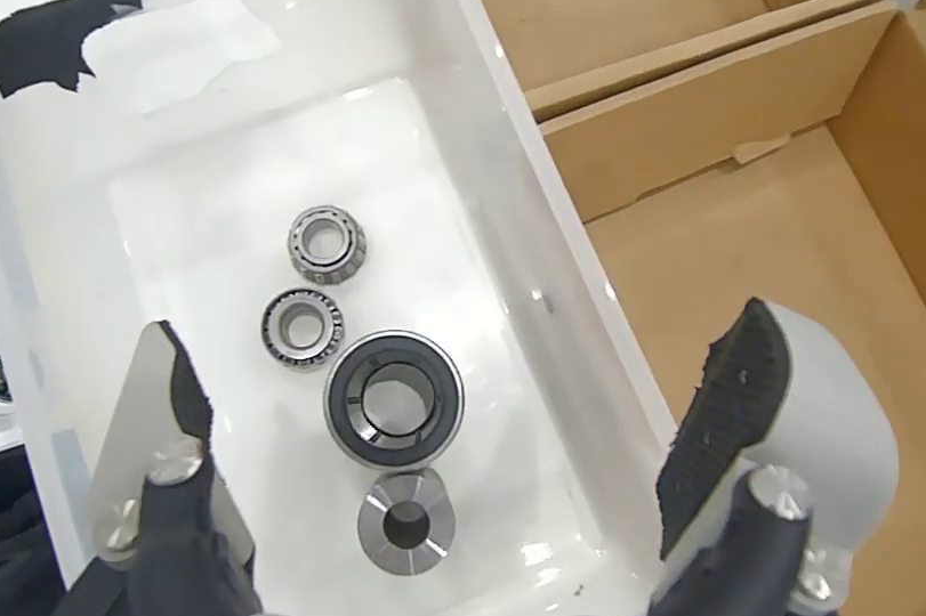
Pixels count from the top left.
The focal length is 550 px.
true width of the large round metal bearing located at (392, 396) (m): 0.050
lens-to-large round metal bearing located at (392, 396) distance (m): 0.213
